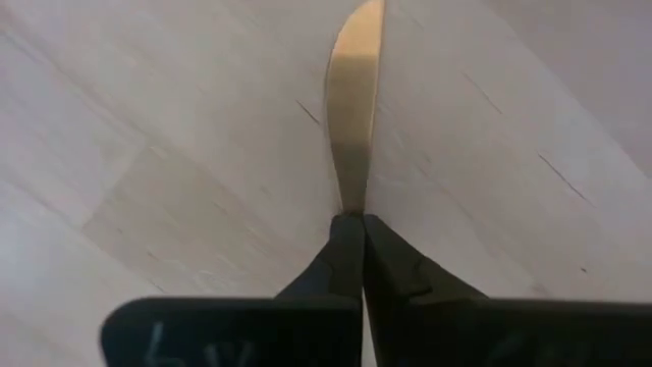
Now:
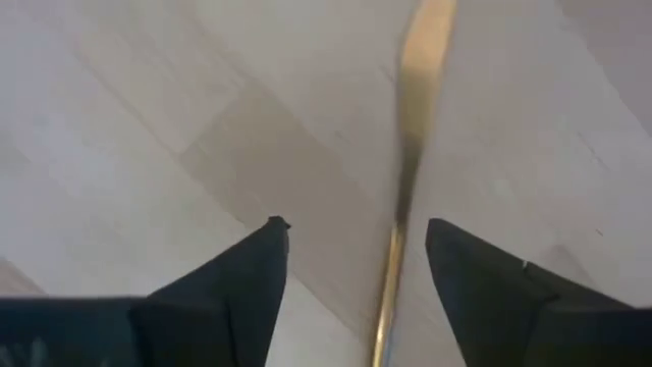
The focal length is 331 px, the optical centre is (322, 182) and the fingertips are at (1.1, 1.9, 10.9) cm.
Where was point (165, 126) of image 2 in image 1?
[59, 196]
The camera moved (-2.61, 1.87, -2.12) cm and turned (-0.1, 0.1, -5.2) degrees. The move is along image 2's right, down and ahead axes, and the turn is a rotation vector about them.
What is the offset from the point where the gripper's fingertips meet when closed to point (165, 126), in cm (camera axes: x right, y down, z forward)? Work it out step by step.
Match in image 1: (59, 196)
Lens distortion: small
Without the rotation = (59, 196) rotated by (0.1, -0.1, 5.2) degrees = (58, 171)
Shift in x = 58 − 165 = -107 px
Pixels from centre = 58 − 322 = -264 px
Depth = (focal length × move right − pixels from centre × move ahead) ÷ shift = (331 × (-2.61) − (-264) × (-2.12)) ÷ (-107) = (-863.91 − 559.68) ÷ (-107) = -1423.59 ÷ (-107) = 13.3 cm
Right of the camera = (x − centre x) × depth ÷ focal length = (165 − 322) × 13.3 ÷ 331 = -6.3 cm
Down from the camera = (y − centre y) × depth ÷ focal length = (126 − 182) × 13.3 ÷ 331 = -2.3 cm
Offset = (right, down, depth) − fingertips = (-6.3, -2.3, 13.3) − (1.1, 1.9, 10.9) = (-7.4, -4.2, 2.4) cm
Is that point where the fingertips would close? no
